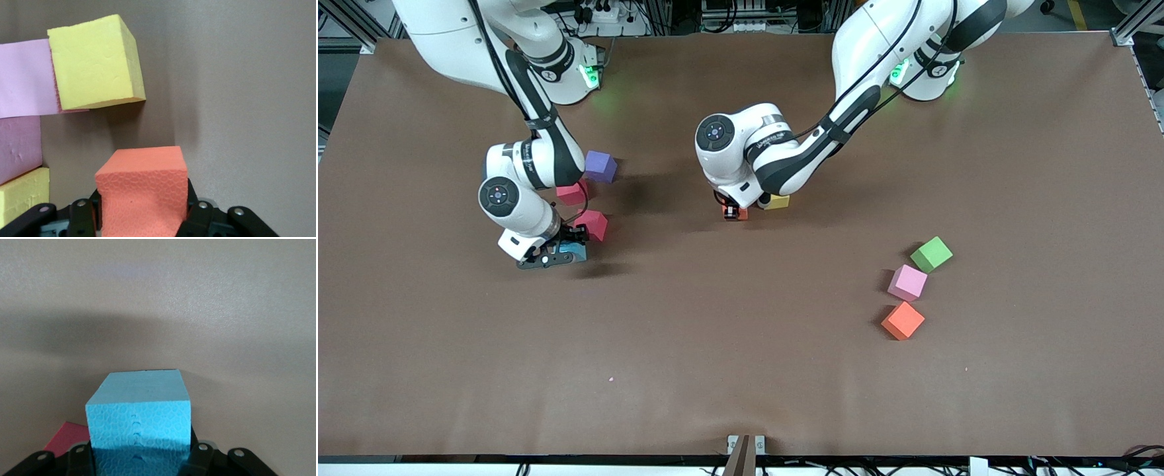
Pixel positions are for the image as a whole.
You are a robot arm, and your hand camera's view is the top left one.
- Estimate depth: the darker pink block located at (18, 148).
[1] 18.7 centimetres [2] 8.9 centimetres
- [1]
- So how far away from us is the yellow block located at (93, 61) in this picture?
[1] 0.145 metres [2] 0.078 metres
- [1]
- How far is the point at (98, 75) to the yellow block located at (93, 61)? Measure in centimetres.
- 1.1 centimetres
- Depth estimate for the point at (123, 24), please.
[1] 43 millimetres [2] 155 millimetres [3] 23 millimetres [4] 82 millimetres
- [2]
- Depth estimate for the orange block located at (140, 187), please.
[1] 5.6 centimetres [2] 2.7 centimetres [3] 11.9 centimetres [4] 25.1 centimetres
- [3]
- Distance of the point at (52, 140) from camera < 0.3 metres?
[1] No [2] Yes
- [2]
